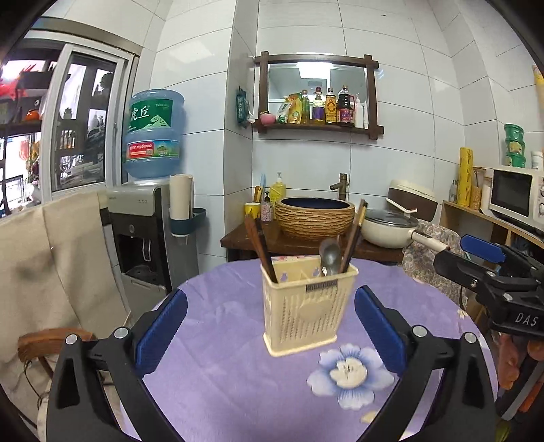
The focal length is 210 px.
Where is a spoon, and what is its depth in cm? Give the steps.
Location: (329, 249)
Edges: (320, 258), (341, 255)
Size in pixels = sqrt((341 - 320)^2 + (258 - 255)^2) = 21 px
True size ≈ 3.5 cm
Depth = focal length * true size / size in pixels = 210 * 3.5 / 21 = 35.0 cm
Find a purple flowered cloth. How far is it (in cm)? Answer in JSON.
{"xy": [218, 384], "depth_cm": 24.4}
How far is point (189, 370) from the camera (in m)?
0.262
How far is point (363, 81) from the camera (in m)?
0.956
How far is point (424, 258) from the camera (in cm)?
70.5
